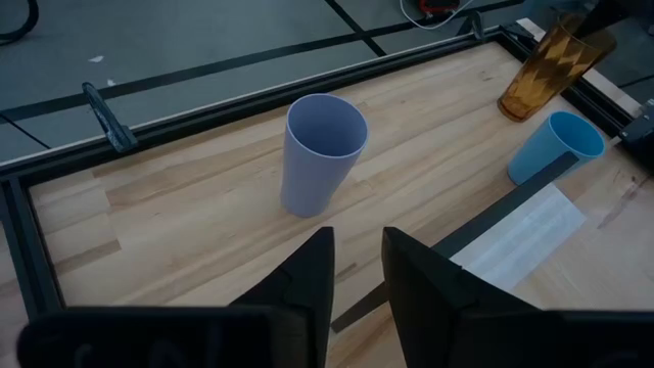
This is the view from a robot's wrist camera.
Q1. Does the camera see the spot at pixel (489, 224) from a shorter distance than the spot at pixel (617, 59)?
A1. Yes

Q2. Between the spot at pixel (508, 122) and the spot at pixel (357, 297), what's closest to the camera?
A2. From the camera's viewpoint, the closer of the spot at pixel (508, 122) and the spot at pixel (357, 297) is the spot at pixel (357, 297).

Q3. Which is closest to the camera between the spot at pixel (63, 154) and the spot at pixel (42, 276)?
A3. Comparing the spot at pixel (63, 154) and the spot at pixel (42, 276), the smaller distance from the camera belongs to the spot at pixel (42, 276).

